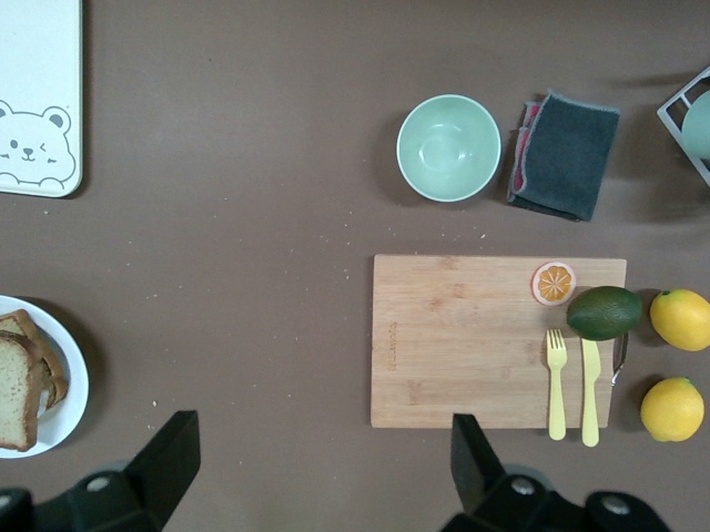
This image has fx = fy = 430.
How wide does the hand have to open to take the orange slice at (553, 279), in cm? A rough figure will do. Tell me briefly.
About 6cm.
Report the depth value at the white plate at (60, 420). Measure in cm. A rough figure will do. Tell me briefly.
The camera is 57cm from the white plate at (60, 420).
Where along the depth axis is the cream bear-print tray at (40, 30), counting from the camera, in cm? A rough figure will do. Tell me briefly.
It's 52cm away.
